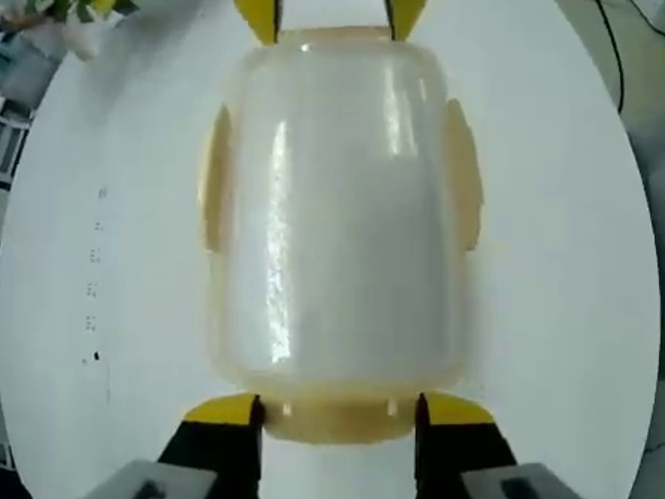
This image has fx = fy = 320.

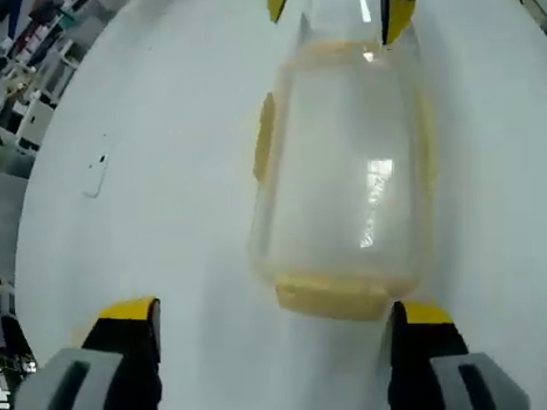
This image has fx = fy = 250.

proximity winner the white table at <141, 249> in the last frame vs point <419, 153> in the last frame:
point <419, 153> in the last frame
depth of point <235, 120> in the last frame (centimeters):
19.9
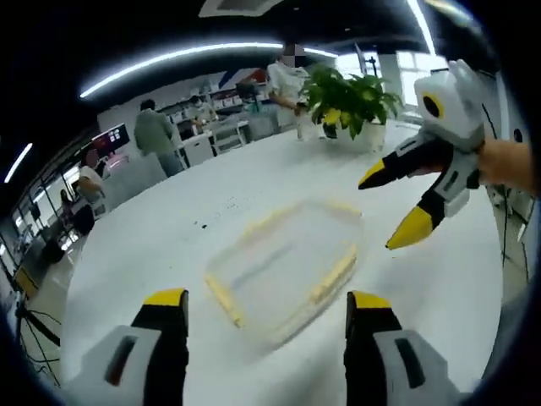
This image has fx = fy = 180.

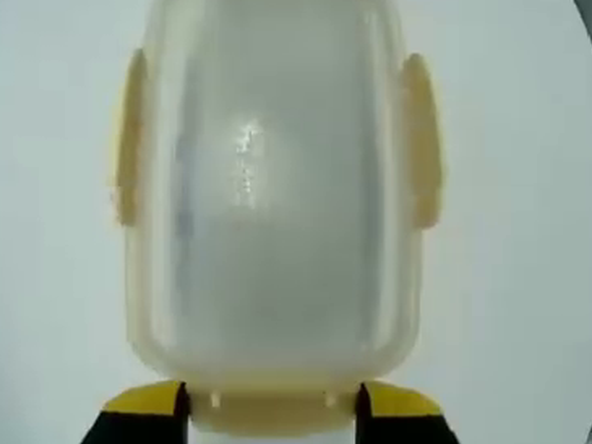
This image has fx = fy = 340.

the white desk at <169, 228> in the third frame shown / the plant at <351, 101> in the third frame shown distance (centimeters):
64.2
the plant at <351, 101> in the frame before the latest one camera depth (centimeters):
44.0
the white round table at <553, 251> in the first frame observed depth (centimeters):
19.6
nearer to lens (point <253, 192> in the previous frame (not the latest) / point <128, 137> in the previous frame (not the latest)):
point <253, 192> in the previous frame (not the latest)
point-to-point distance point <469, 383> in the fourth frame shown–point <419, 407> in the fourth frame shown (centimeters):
13.1
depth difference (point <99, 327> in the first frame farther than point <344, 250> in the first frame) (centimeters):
13.4
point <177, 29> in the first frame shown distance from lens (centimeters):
37.5
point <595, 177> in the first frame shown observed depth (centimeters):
19.3
